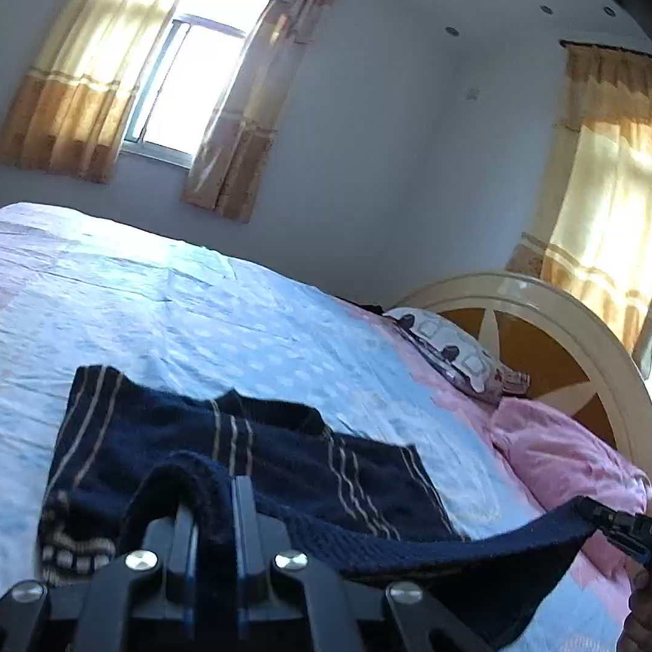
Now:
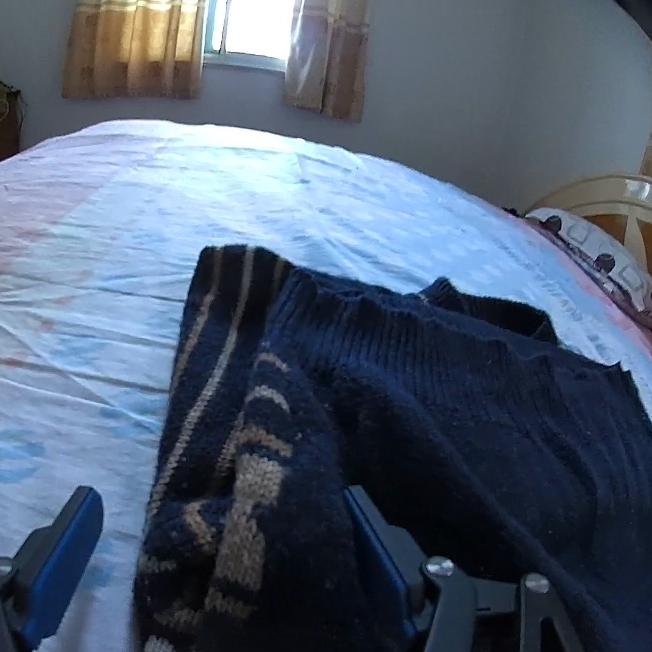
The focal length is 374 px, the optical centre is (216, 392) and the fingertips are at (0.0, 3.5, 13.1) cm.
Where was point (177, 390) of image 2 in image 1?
[57, 450]
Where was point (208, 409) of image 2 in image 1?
[72, 459]
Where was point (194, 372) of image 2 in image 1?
[67, 439]
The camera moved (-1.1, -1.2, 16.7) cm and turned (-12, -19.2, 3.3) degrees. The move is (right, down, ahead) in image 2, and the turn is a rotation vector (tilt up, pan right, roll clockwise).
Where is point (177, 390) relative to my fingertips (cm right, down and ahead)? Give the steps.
Same point in image 1: (57, 450)
Lens distortion: too large to triangulate
Estimated depth ≈ 15.1 cm
Right of the camera = (x - centre x) × depth / focal length = (177 - 216) × 15.1 / 374 = -1.6 cm
Down from the camera = (y - centre y) × depth / focal length = (390 - 392) × 15.1 / 374 = -0.1 cm
Offset = (right, down, depth) - fingertips = (-1.6, -0.1, 15.1) - (0.0, 3.5, 13.1) = (-1.6, -3.6, 2.0) cm
If I closed now, would that point be between the fingertips? no
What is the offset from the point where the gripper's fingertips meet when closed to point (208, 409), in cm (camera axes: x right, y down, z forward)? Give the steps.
Same point in image 1: (72, 459)
Lens distortion: too large to triangulate
Estimated depth ≈ 14.0 cm
Right of the camera = (x - centre x) × depth / focal length = (208 - 216) × 14.0 / 374 = -0.3 cm
Down from the camera = (y - centre y) × depth / focal length = (409 - 392) × 14.0 / 374 = 0.6 cm
Offset = (right, down, depth) - fingertips = (-0.3, 0.6, 14.0) - (0.0, 3.5, 13.1) = (-0.3, -2.9, 0.9) cm
If I closed now, would that point be between the fingertips? no
